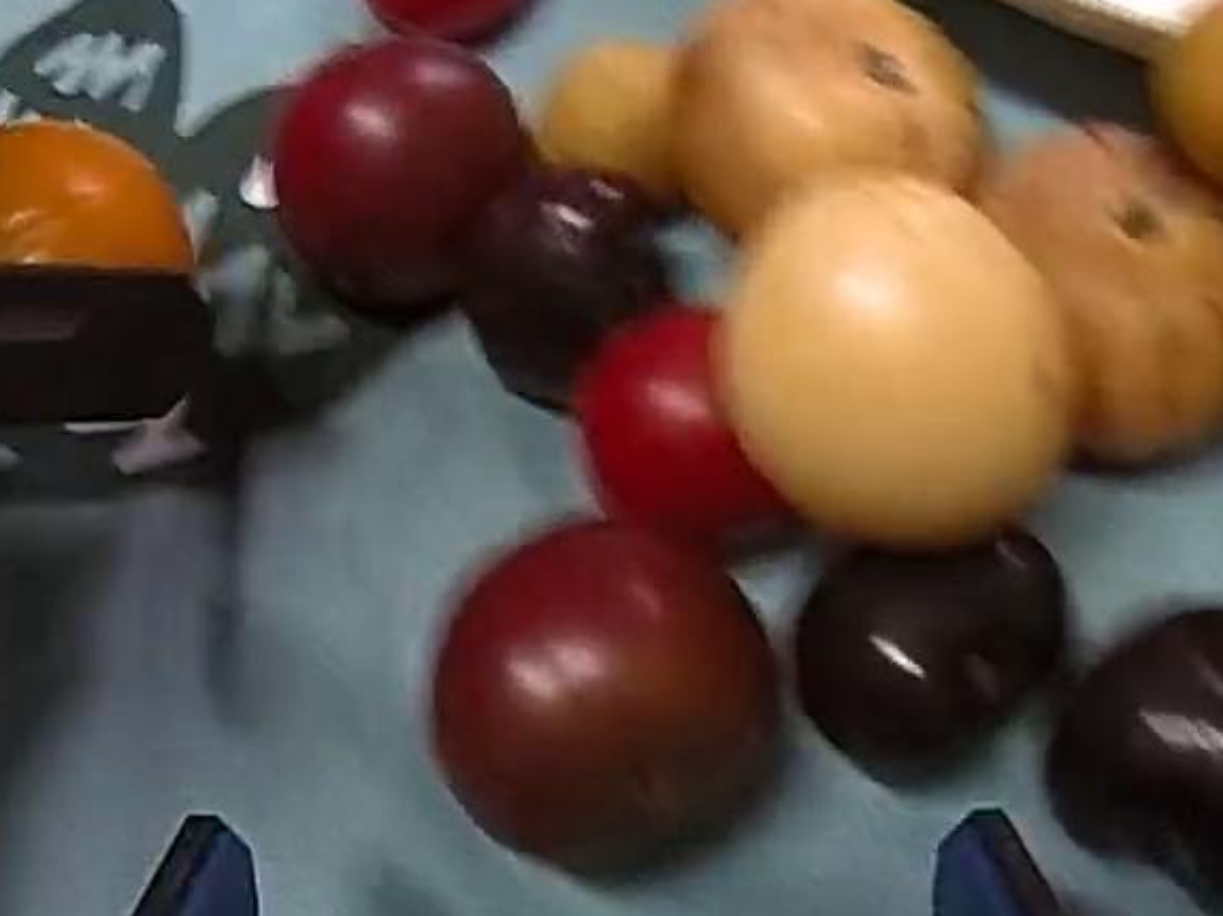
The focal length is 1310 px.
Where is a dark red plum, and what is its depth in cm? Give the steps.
Position in the image: (601, 697)
Endpoints: (456, 797), (747, 603)
Apparent size = √((747 - 456)² + (797 - 603)²) = 350 px
Physical size ≈ 3.8 cm
Depth = focal length · physical size / apparent size = 1310 · 3.8 / 350 = 14.2 cm
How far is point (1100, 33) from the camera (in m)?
0.164
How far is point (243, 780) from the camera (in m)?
0.171
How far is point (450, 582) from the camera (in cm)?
17.7
